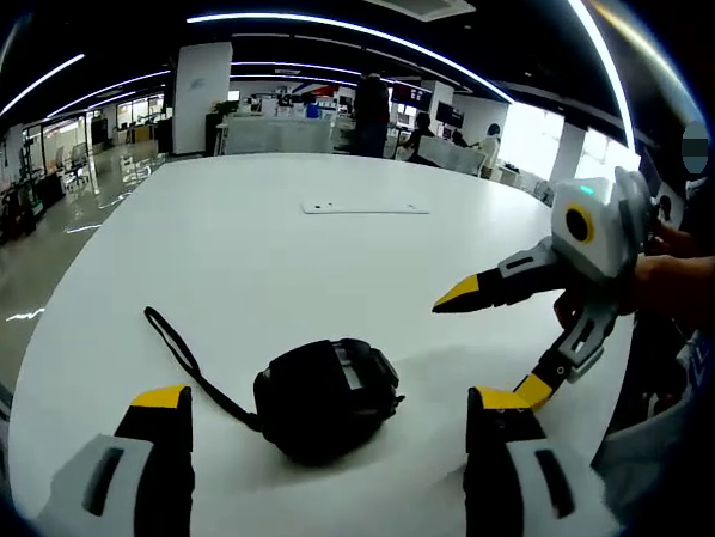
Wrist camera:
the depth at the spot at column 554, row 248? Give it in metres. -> 0.155 m
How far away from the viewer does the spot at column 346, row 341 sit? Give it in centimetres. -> 13.7 cm
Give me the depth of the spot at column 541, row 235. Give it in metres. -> 0.716 m
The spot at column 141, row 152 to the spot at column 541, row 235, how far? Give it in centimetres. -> 585.5 cm
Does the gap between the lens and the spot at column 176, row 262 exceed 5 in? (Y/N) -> Y
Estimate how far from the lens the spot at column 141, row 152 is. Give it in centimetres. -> 319.7 cm
